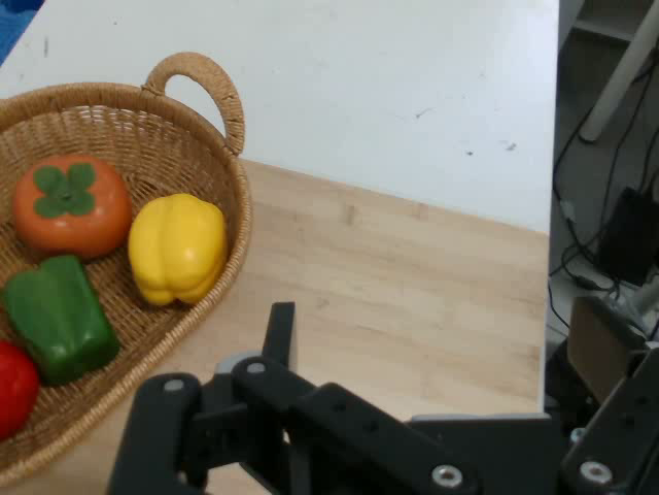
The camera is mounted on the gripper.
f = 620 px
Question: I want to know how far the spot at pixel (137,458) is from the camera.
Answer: Roughly 10.7 centimeters from the viewpoint.

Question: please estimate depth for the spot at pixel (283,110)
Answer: 67.6 centimeters, roughly.

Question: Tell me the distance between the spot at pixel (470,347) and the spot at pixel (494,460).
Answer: Just about 43.5 centimeters.

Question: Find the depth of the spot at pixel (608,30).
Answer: I'd estimate 183.1 centimeters.

